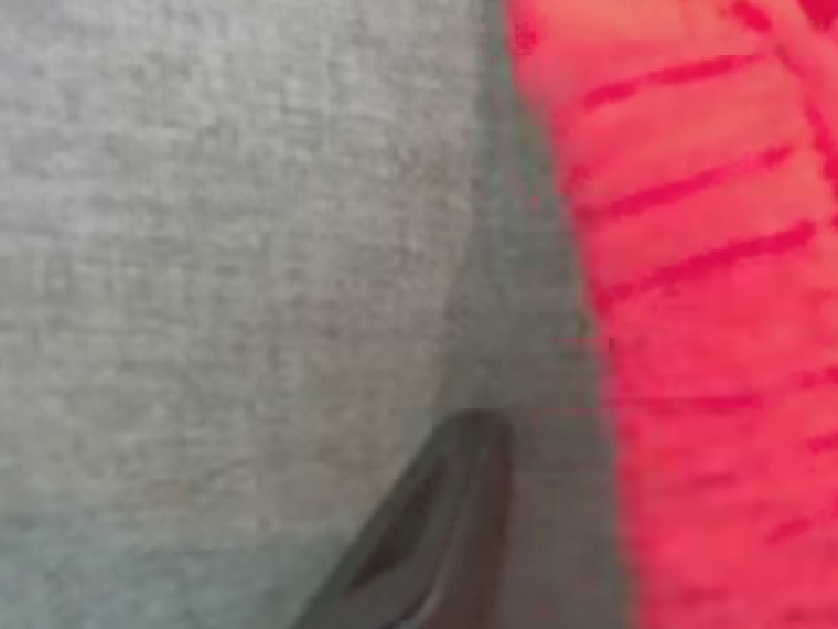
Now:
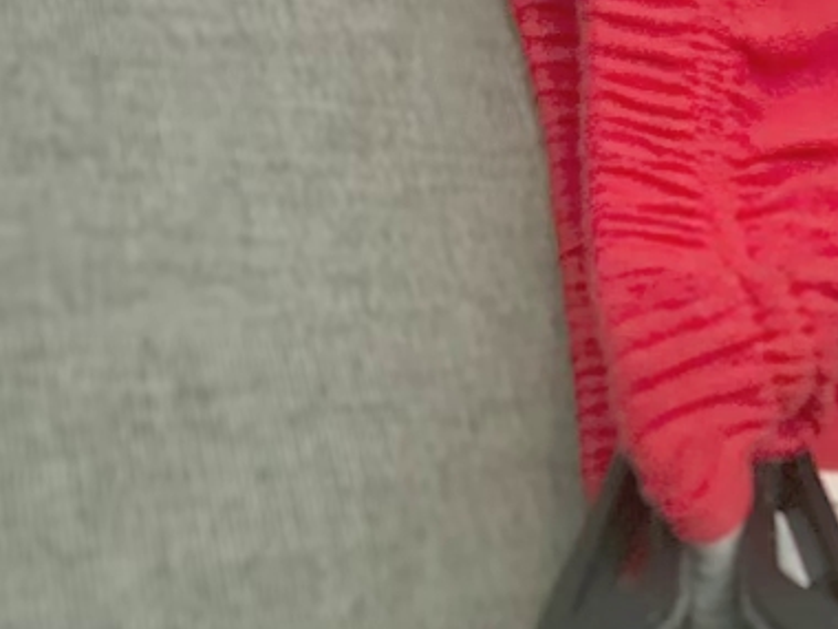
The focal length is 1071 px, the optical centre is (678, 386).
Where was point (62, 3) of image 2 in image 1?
out of view
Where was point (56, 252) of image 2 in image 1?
out of view
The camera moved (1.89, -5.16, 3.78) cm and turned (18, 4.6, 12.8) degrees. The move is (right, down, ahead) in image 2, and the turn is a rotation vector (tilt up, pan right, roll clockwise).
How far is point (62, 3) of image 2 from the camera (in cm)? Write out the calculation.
Match in image 1: out of view, so can't triangulate
Depth by eye ≈ 10.4 cm
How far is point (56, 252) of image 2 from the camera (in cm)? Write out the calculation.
Match in image 1: out of view, so can't triangulate
Depth by eye ≈ 9.1 cm
